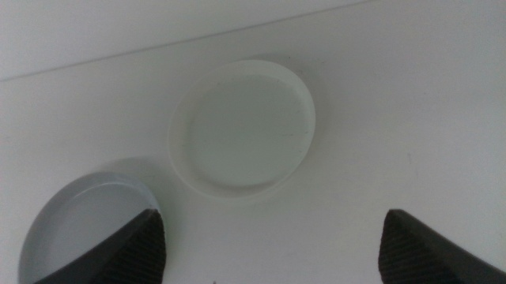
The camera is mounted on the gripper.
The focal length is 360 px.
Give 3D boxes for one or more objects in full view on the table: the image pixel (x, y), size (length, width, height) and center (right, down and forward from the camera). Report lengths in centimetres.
white plate: [244, 127]; [17.6, 17.5, 1.6]; [-1.5, -2.0, 43.9] cm

